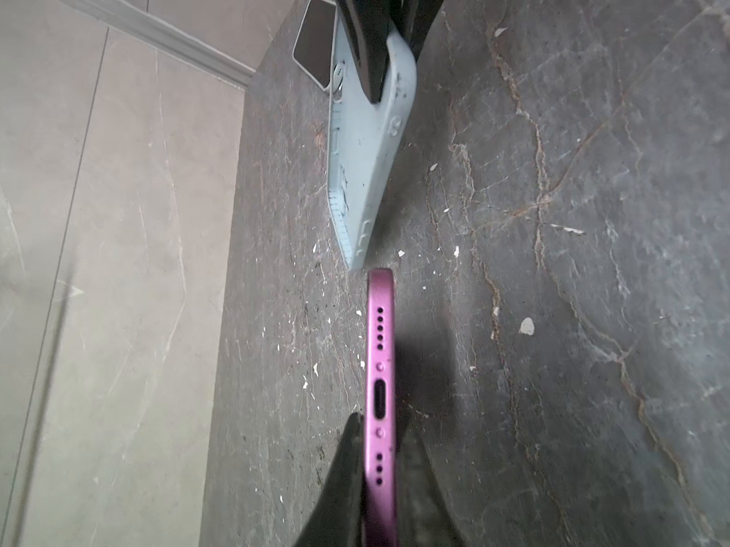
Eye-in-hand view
[INFO] pixel (84, 478) depth value: 47.8 cm
[INFO] purple phone position in the image: (380, 350)
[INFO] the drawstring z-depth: no drawstring visible
[INFO] pixel (168, 463) depth from viewpoint: 53.4 cm
